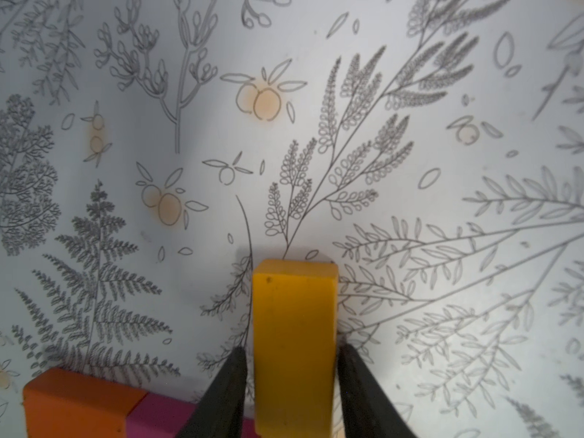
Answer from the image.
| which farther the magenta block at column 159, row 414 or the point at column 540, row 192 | the magenta block at column 159, row 414 |
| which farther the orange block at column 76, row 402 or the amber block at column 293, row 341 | the orange block |
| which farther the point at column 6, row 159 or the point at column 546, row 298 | the point at column 6, row 159 |
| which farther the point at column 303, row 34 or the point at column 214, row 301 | the point at column 214, row 301 |
